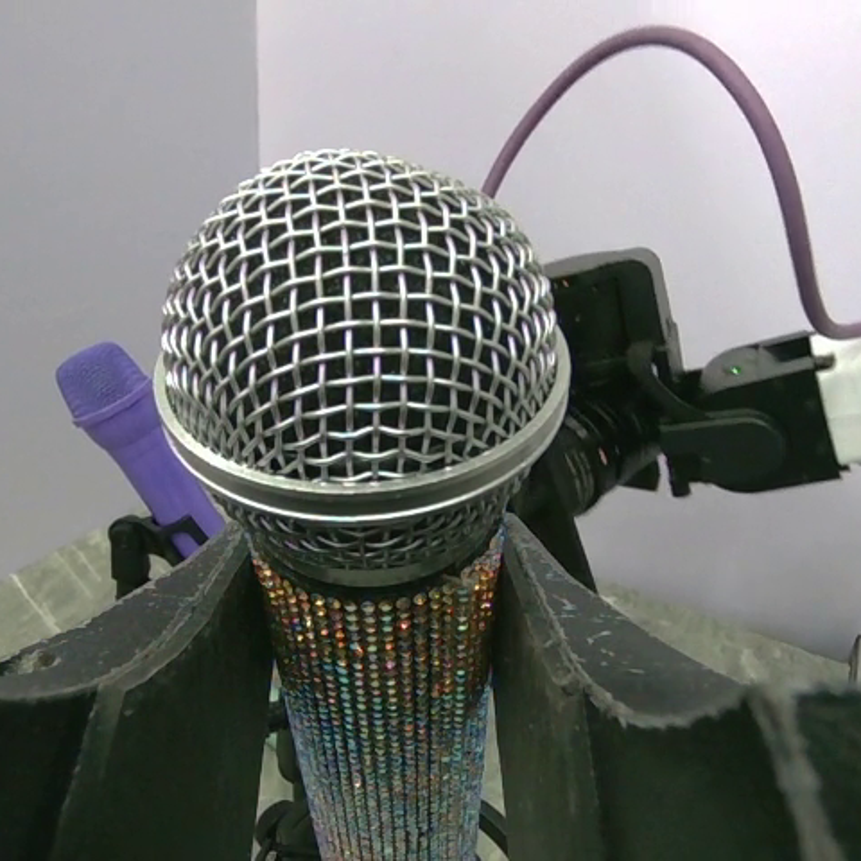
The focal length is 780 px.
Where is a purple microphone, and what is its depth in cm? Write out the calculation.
Position in the image: (99, 377)
Opposite edges: (84, 349), (175, 522)
Size in the image = √((175 - 84)² + (522 - 349)²) = 195 px
Real size ≈ 11.3 cm
Distance from the camera = focal length × real size / size in the image = 780 × 11.3 / 195 = 45.2 cm
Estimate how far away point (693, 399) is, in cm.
37.6
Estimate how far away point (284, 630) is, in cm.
11.6
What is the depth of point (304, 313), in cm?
8.2
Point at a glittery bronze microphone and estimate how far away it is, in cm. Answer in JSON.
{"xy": [365, 368], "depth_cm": 8.2}
